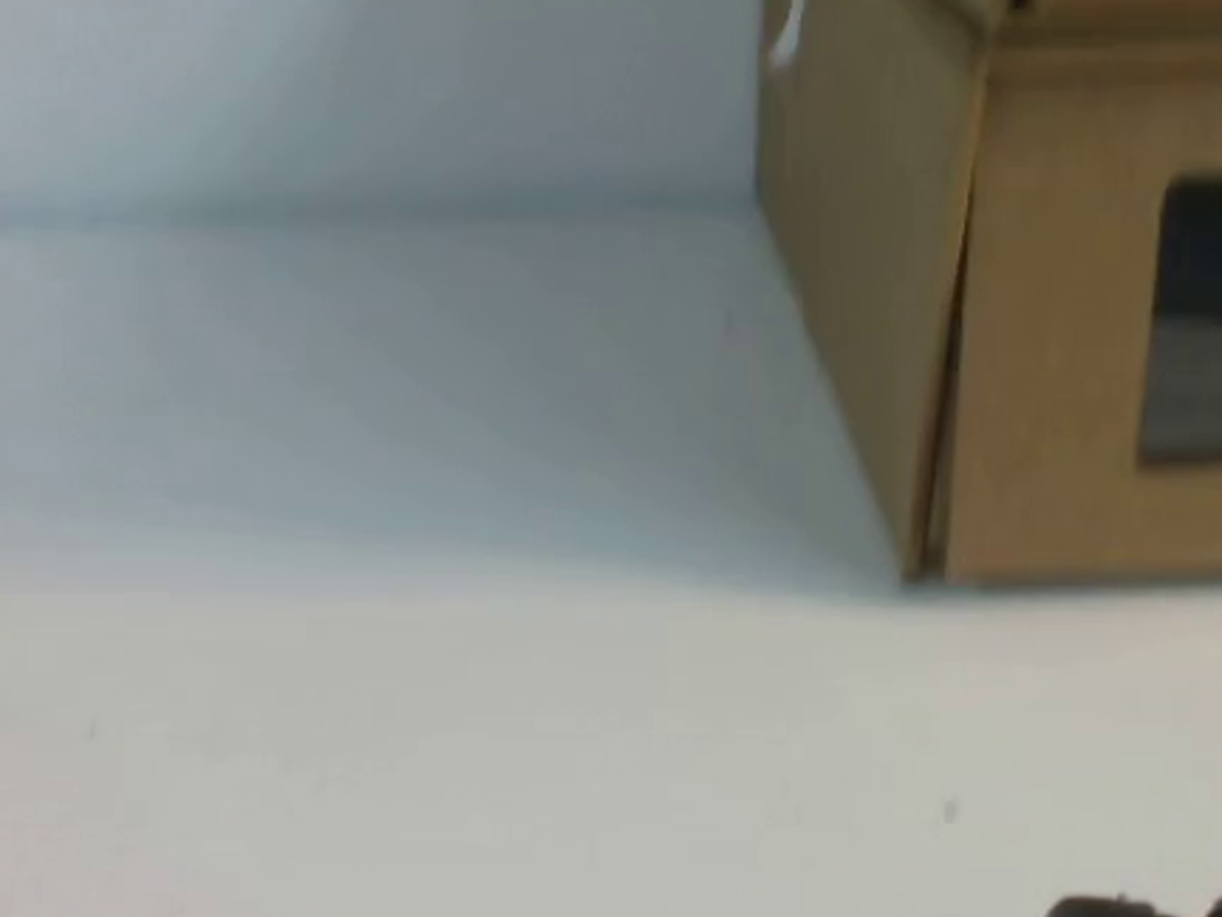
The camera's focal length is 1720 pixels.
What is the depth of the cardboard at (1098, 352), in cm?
43.0
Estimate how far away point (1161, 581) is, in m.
0.452
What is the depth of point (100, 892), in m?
0.364
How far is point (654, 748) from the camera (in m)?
0.399
